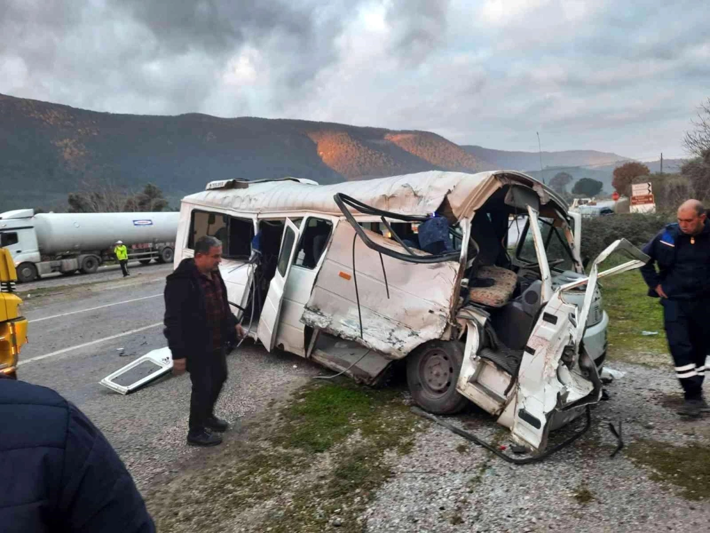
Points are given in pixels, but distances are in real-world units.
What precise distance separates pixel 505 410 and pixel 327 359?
2.27 metres

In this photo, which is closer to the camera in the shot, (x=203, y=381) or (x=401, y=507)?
(x=401, y=507)

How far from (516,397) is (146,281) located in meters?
15.5

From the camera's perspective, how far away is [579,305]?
4375mm

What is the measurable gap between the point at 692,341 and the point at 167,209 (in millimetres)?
43677

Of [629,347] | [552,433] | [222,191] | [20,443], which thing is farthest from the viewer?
[222,191]

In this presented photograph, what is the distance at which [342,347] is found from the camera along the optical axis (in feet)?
19.5

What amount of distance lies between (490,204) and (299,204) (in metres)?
2.34

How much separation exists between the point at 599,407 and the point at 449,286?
6.06 ft

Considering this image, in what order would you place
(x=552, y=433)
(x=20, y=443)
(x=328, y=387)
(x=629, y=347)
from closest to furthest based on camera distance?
(x=20, y=443), (x=552, y=433), (x=328, y=387), (x=629, y=347)

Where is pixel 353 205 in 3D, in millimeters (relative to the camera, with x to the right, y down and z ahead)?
(-15, -620, 5113)

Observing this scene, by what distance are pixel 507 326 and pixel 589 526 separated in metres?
2.00

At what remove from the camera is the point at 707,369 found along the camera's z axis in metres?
4.47

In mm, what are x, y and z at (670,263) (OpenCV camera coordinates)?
(2781, -29, 4414)

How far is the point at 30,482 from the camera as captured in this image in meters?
0.95

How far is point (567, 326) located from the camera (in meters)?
3.68

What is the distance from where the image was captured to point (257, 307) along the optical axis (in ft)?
23.6

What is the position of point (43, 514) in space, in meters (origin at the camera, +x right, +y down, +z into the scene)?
(-0.59, 0.47, 0.95)

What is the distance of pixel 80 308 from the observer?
1204 centimetres

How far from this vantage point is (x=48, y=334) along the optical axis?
9320mm

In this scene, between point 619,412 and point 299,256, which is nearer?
point 619,412

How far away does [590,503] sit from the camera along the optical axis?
3205 mm

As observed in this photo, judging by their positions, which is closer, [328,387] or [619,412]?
[619,412]
